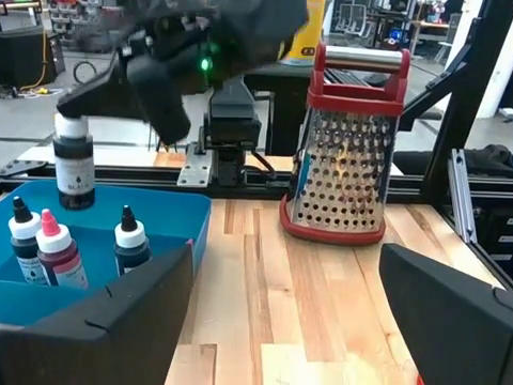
- camera frame is x right, y down, z forward. where is the metal grater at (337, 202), in millimeters?
= (105, 9, 464)
